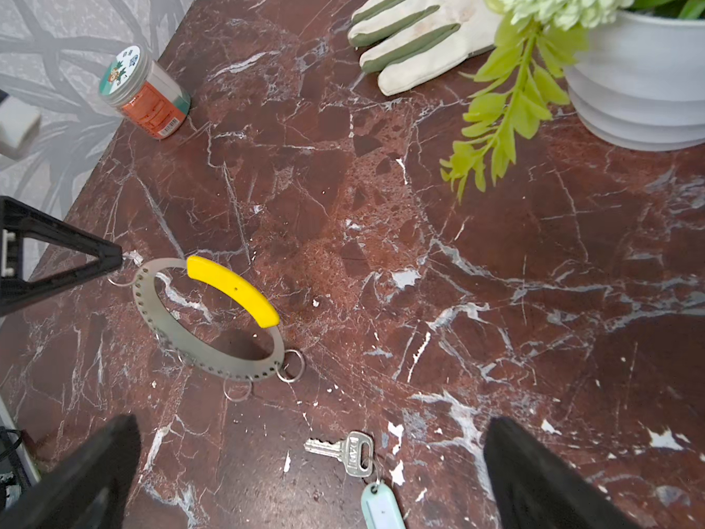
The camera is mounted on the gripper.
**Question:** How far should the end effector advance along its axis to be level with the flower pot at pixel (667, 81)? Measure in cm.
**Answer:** roughly 11.4 cm

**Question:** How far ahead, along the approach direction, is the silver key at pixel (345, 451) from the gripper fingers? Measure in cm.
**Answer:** roughly 9.5 cm

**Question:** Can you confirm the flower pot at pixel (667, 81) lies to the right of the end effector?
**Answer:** yes

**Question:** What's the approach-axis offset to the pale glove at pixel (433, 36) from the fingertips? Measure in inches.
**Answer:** roughly 12.1 in

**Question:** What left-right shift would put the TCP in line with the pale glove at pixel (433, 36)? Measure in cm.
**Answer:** 12.2 cm right

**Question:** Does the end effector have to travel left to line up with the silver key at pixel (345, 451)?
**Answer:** no

